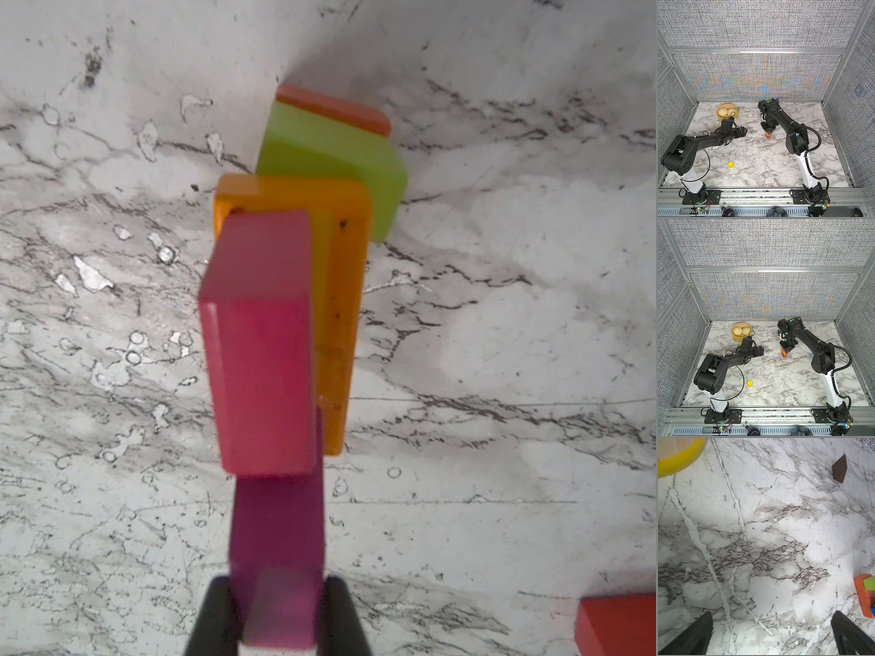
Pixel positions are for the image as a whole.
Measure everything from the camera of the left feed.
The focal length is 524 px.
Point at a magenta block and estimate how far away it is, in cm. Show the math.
Location: (277, 548)
Opposite edges: (229, 558), (324, 558)
Size in the image = 324 - 229 = 95 px
Physical size ≈ 1.5 cm
Depth = focal length · physical size / size in the image = 524 · 1.5 / 95 = 8.3 cm
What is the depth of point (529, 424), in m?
0.192
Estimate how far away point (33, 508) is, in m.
0.221
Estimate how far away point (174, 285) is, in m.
0.168
